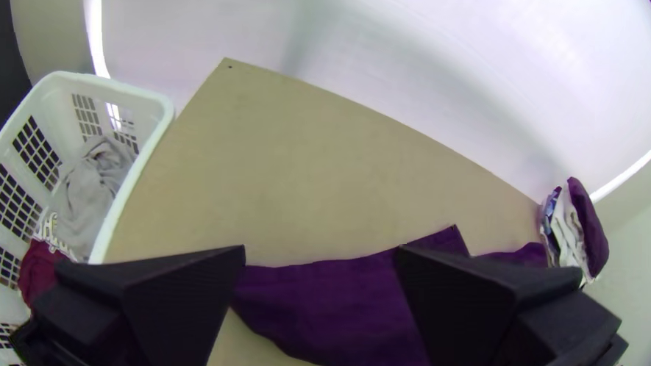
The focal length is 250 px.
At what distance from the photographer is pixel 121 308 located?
0.120ft

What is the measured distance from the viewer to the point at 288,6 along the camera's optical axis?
0.40 metres

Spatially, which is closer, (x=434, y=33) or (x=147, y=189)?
(x=147, y=189)

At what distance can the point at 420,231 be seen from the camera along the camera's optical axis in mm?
370

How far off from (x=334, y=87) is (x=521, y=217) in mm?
601

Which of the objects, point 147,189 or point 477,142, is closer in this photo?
point 147,189

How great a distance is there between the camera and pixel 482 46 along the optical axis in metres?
0.40

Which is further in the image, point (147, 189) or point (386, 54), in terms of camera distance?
point (386, 54)

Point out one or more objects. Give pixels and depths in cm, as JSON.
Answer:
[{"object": "shirt", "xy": [328, 302], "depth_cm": 25.7}, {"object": "white basket", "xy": [143, 156], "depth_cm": 27.2}]

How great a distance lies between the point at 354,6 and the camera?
39.0 centimetres

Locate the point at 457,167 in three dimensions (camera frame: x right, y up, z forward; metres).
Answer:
(0.290, 0.036, 0.502)

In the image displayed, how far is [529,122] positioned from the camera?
0.52 metres

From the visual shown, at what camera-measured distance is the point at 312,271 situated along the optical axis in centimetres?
27.6

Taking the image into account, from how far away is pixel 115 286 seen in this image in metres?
0.04

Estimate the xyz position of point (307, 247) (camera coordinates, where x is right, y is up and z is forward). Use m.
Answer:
(-0.021, -0.077, 0.295)

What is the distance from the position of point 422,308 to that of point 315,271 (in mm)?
208

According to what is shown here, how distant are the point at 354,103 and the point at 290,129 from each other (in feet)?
0.51

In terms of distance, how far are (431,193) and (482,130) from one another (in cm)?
32.5
